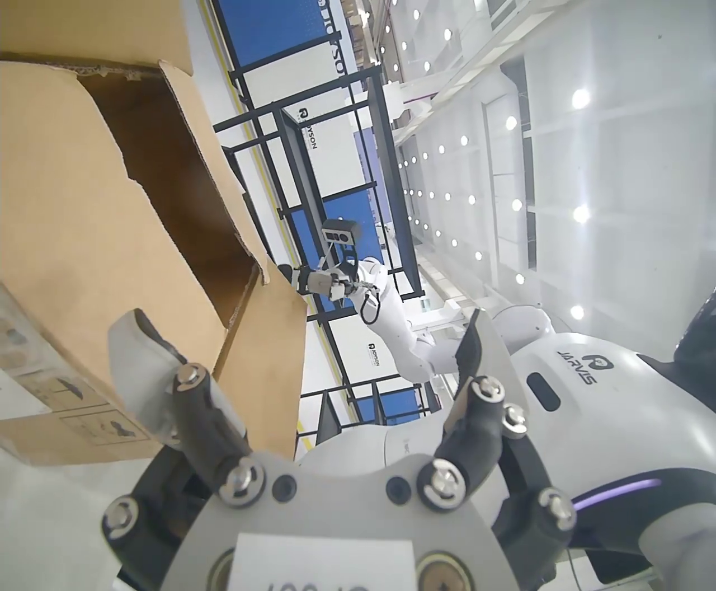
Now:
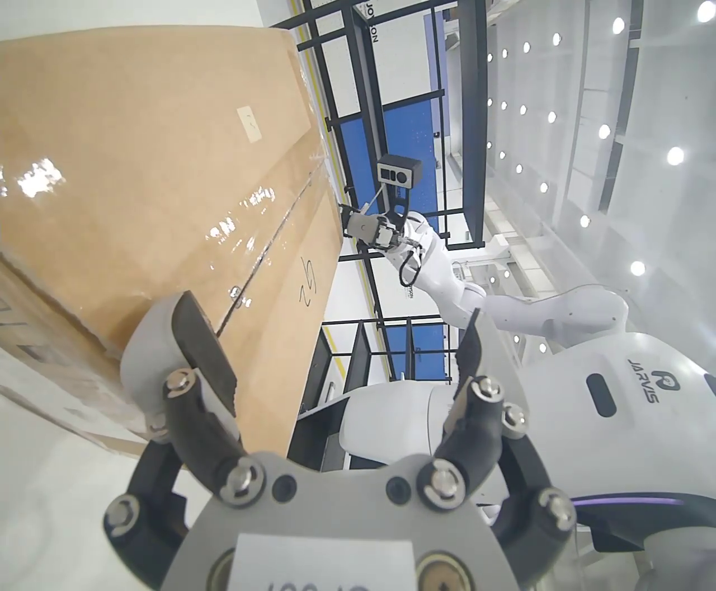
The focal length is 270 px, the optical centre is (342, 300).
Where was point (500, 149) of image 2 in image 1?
[435, 228]
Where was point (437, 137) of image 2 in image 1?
[378, 223]
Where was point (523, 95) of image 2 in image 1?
[445, 186]
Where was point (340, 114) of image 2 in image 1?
[290, 204]
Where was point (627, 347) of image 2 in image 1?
[556, 343]
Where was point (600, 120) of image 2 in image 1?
[512, 196]
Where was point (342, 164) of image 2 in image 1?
[295, 246]
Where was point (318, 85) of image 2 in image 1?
[271, 183]
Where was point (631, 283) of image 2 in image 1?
[575, 325]
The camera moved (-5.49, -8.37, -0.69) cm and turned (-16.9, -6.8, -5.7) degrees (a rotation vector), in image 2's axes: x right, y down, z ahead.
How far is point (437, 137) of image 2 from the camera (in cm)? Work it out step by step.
Match in image 1: (378, 223)
Lens distortion: small
Without the rotation = (378, 223) rotated by (16.9, 6.8, 5.7) degrees = (433, 129)
Shift in y = 129 − 137 = -8 px, too small to triangulate
Estimated depth ≈ 263.0 cm
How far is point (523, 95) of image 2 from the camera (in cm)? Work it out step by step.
Match in image 1: (445, 186)
Lens distortion: too large to triangulate
Estimated depth ≈ 433.6 cm
